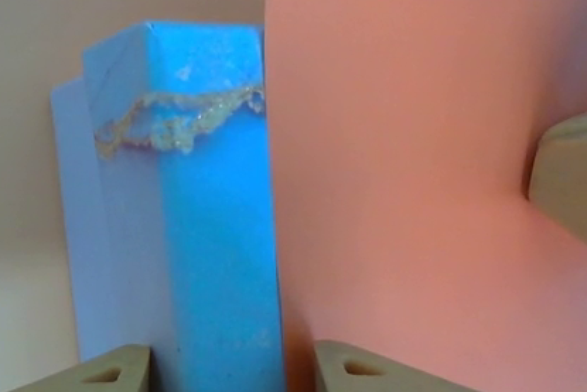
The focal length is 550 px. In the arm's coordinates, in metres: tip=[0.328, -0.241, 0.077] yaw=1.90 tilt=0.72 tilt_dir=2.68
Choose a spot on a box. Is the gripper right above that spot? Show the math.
Box: pixel (202, 256)
Spot straight below the gripper: (229, 369)
Error right in the picture ≈ -0.014 m
Error up in the picture ≈ 0.022 m
Picture right, in the arm's axes = (cos(yaw), sin(yaw)) = (cos(1.90), sin(1.90)) = (-0.323, 0.946)
Picture up, in the arm's axes = (-sin(yaw), cos(yaw)) = (-0.946, -0.323)
Move = error right × picture right + error up × picture up = -0.014 × (-0.323, 0.946) + 0.022 × (-0.946, -0.323) = (-0.016, -0.020) m
Goal = tip + move = (0.328, -0.241) + (-0.016, -0.020) = (0.312, -0.261) m
Length of the move = √((-0.016)² + (-0.020)²) = 0.026 m
Lined up (within 0.02 m)? 0.026 ≥ 0.02, so no
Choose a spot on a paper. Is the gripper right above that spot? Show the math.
Paper: pixel (443, 115)
Spot straight below the gripper: (229, 369)
Error right in the picture ≈ 0.037 m
Error up in the picture ≈ 0.044 m
Picture right, in the arm's axes = (cos(yaw), sin(yaw)) = (cos(1.90), sin(1.90)) = (-0.323, 0.946)
Picture up, in the arm's axes = (-sin(yaw), cos(yaw)) = (-0.946, -0.323)
Move = error right × picture right + error up × picture up = 0.037 × (-0.323, 0.946) + 0.044 × (-0.946, -0.323) = (-0.054, 0.021) m
Goal = tip + move = (0.328, -0.241) + (-0.054, 0.021) = (0.274, -0.220) m
Length of the move = √((-0.054)² + 0.021²) = 0.058 m
Lined up (within 0.02 m)? 0.058 ≥ 0.02, so no
